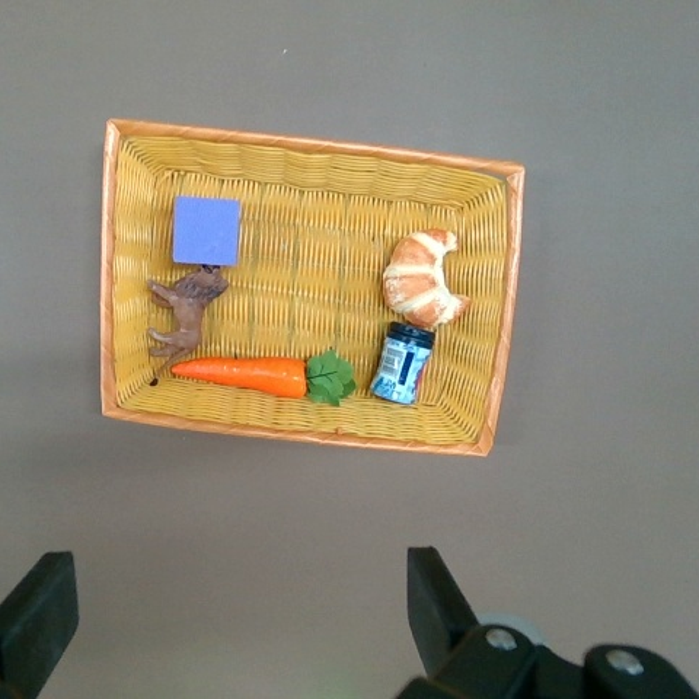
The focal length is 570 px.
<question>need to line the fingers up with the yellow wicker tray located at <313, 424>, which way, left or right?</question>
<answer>right</answer>
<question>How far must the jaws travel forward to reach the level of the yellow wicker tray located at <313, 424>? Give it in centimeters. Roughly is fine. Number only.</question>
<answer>40</answer>
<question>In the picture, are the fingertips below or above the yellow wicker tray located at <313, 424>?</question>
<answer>below</answer>
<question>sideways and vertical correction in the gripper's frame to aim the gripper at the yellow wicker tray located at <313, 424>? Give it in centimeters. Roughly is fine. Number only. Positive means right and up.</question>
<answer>(5, -6)</answer>
